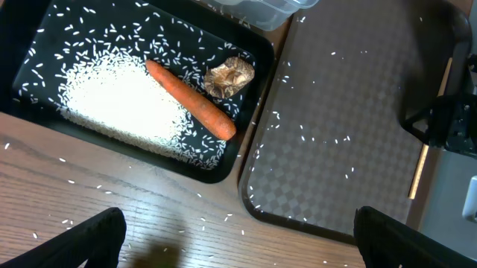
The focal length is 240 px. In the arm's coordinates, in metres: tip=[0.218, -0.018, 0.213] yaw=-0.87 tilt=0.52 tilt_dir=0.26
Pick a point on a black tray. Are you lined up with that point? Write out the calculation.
Black tray: pixel (24, 14)
Where the gripper would land: (198, 161)
Offset right in the image ~ -0.187 m
Offset up in the image ~ 0.159 m
Image right, in the arm's axes = (cos(yaw), sin(yaw)) = (cos(-0.87), sin(-0.87)) = (0.645, -0.764)
Image up, in the arm's axes = (-sin(yaw), cos(yaw)) = (0.764, 0.645)
Move = offset right * image right + offset up * image up = -0.187 * (0.645, -0.764) + 0.159 * (0.764, 0.645) = (0.001, 0.245) m
Goal = tip + move = (0.218, -0.018) + (0.001, 0.245) = (0.219, 0.227) m
Distance to move = sqrt(0.001**2 + 0.245**2) = 0.245 m
Lined up (within 0.02 m)? 0.245 >= 0.02, so no
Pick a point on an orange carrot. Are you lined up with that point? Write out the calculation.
Orange carrot: pixel (211, 116)
Where the gripper would land: (198, 161)
Offset right in the image ~ 0.013 m
Offset up in the image ~ 0.056 m
Image right, in the arm's axes = (cos(yaw), sin(yaw)) = (cos(-0.87), sin(-0.87)) = (0.645, -0.764)
Image up, in the arm's axes = (-sin(yaw), cos(yaw)) = (0.764, 0.645)
Move = offset right * image right + offset up * image up = 0.013 * (0.645, -0.764) + 0.056 * (0.764, 0.645) = (0.051, 0.026) m
Goal = tip + move = (0.218, -0.018) + (0.051, 0.026) = (0.269, 0.008) m
Distance to move = sqrt(0.051**2 + 0.026**2) = 0.057 m
Lined up (within 0.02 m)? 0.057 >= 0.02, so no
